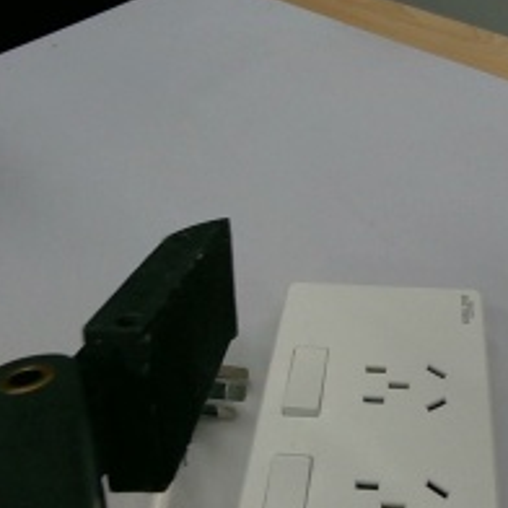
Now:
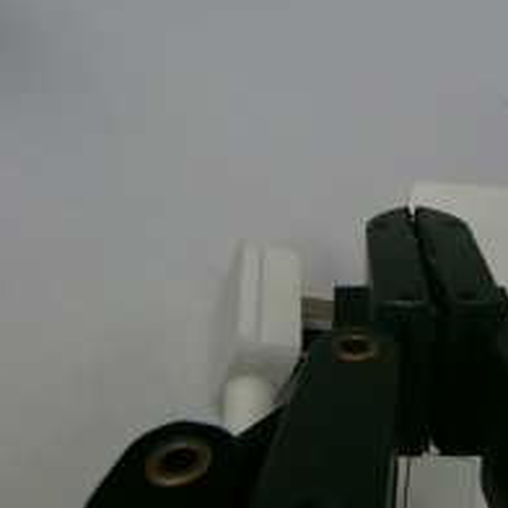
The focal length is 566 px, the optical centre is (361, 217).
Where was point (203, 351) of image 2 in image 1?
hidden
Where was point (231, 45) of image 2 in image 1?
[173, 181]
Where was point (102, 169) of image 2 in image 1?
[70, 278]
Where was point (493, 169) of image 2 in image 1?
[356, 271]
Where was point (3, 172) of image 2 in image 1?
out of view
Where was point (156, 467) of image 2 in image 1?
on the gripper
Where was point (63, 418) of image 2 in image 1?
hidden
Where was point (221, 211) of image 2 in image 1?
hidden
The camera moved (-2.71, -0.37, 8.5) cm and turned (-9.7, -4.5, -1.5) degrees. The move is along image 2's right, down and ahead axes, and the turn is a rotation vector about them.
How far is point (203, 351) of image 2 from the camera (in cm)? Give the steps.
Same point in image 1: hidden, so can't triangulate
Depth ≈ 16.7 cm
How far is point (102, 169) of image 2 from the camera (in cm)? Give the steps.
Same point in image 1: (70, 278)
Lens distortion: small
Without the rotation = (70, 278) rotated by (9.7, 4.5, 1.5) degrees = (125, 175)
Disparity in x = 125 - 102 = 23 px
Pixels from centre = 125 - 361 = -236 px
Depth = (focal length × move right - pixels from centre × move ahead) / disparity = (566 × (-2.71) - (-236) × 8.5) / 23 = (-1533.86 - (-2006)) / 23 = 472.14 / 23 = 20.5 cm
